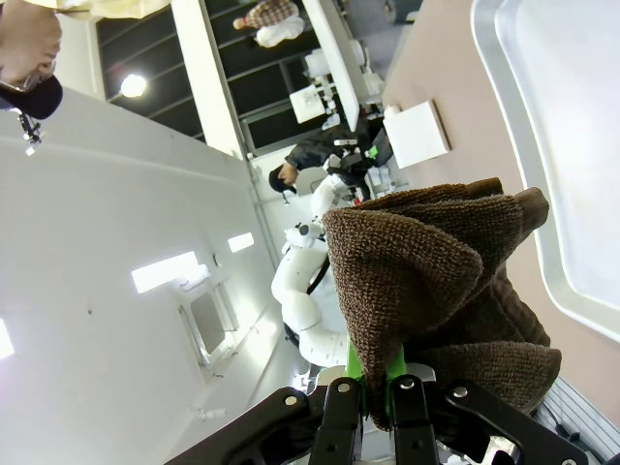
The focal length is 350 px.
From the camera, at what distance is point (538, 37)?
0.793 ft

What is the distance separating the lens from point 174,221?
319.3 cm

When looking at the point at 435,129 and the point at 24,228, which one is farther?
the point at 24,228

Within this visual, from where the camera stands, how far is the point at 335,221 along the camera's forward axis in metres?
0.116

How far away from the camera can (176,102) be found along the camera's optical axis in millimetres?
5904

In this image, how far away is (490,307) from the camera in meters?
0.138

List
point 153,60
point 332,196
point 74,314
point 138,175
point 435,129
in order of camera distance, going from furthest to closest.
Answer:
point 153,60 > point 138,175 > point 74,314 > point 332,196 > point 435,129

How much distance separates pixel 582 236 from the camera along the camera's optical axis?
0.283 metres

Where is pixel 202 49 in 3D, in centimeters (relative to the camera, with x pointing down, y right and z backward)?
(-371.4, -195.3, -590.5)

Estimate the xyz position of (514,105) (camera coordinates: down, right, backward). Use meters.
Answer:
(-0.153, 0.232, -0.322)

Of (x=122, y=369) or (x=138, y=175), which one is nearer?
(x=122, y=369)

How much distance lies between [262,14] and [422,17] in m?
4.861

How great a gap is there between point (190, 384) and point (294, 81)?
5709mm

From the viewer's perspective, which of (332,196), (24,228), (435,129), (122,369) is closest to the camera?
(435,129)

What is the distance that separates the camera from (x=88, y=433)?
1.453 m

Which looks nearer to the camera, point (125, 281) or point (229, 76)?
point (125, 281)

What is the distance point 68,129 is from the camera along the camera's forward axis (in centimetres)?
197.5

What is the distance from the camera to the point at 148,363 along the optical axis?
2.194 metres

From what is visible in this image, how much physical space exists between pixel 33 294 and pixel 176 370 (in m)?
1.319

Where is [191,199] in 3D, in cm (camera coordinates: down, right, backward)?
(-48.1, -122.8, -367.9)

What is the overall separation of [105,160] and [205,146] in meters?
2.330

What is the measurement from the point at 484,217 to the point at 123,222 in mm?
2703

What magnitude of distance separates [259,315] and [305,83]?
4.456m
